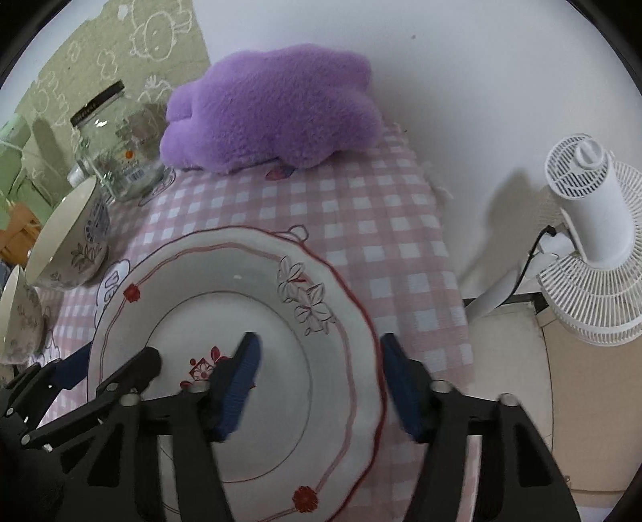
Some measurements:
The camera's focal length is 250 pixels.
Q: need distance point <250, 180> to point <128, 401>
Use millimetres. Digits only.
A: 197
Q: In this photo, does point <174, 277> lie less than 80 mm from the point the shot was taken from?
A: nope
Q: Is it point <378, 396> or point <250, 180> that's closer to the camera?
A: point <378, 396>
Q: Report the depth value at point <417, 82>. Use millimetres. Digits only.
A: 207
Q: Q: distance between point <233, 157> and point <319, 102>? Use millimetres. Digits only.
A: 90
